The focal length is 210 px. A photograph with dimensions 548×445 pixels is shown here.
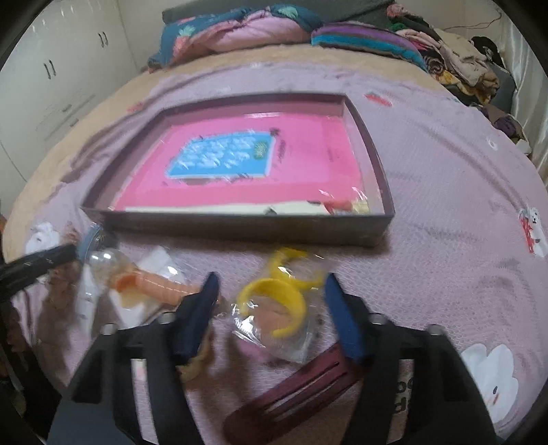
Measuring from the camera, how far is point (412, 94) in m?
0.337

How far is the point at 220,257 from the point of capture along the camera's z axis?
0.158 metres

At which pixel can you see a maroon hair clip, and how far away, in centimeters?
(301,387), 9.9 centimeters

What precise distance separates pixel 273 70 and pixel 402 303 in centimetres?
55.3

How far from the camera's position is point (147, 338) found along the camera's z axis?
60mm

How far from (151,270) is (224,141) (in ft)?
0.583

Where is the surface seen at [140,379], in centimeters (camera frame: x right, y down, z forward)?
(-10.0, 11.7, 10.3)

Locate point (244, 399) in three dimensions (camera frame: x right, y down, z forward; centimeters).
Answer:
(-1.8, 11.2, 10.0)

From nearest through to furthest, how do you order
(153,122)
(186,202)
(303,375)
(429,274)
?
(303,375) < (429,274) < (186,202) < (153,122)

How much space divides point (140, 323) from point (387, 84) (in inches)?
24.39

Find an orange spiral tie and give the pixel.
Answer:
[154, 286]

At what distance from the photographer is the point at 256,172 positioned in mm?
208

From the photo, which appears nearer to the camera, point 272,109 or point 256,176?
point 256,176

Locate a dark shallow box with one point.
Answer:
(247,226)

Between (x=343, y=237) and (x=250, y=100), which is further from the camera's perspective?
(x=250, y=100)

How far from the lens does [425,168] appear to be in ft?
0.628

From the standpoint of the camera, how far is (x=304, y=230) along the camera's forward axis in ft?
0.460

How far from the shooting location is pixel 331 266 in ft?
0.476

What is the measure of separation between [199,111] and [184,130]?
0.131ft

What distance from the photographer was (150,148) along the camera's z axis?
275 mm
